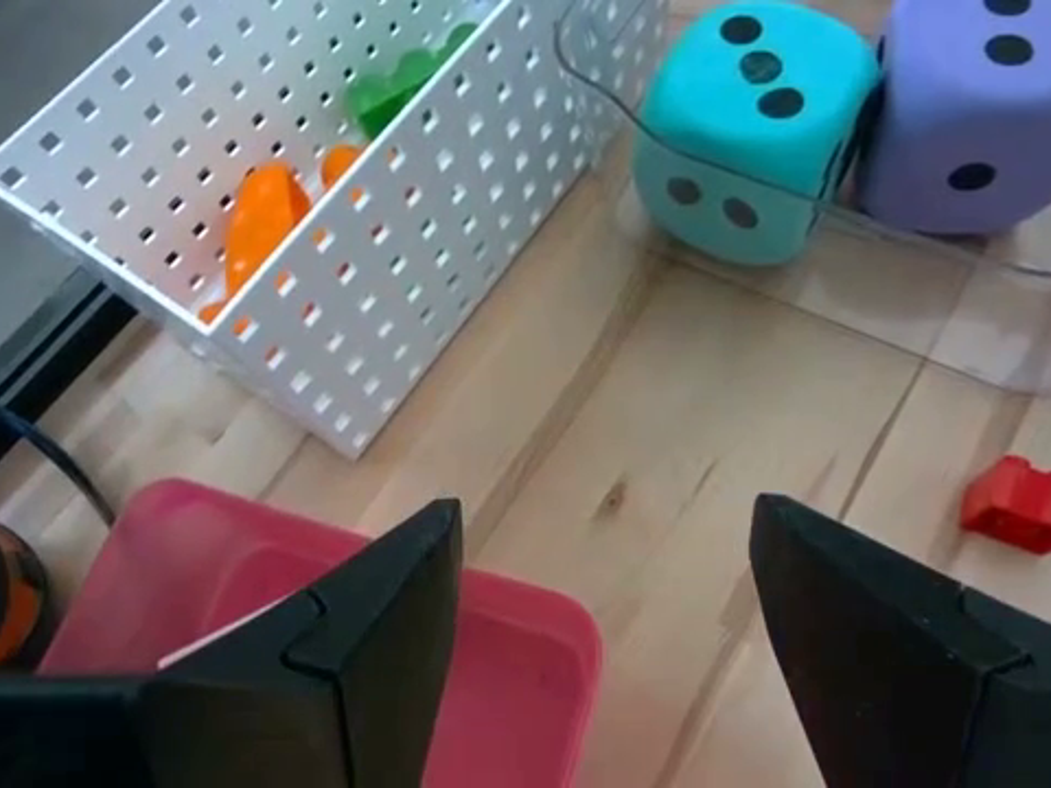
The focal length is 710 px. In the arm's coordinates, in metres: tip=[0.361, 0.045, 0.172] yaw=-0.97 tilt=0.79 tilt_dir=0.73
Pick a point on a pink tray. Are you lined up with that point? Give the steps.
Pink tray: at (511, 670)
Going straight down, the gripper lands at: (638, 647)
Error right in the picture ≈ -0.050 m
Error up in the picture ≈ -0.008 m
Picture right, in the arm's axes = (cos(yaw), sin(yaw)) = (cos(-0.97), sin(-0.97)) = (0.565, -0.825)
Picture up, in the arm's axes = (-sin(yaw), cos(yaw)) = (0.825, 0.565)
Move = error right × picture right + error up × picture up = -0.050 × (0.565, -0.825) + (-0.008) × (0.825, 0.565) = (-0.035, 0.037) m
Goal = tip + move = (0.361, 0.045) + (-0.035, 0.037) = (0.326, 0.082) m
Length of the move = √((-0.035)² + 0.037²) = 0.051 m
Lined up (within 0.02 m)? 0.051 ≥ 0.02, so no
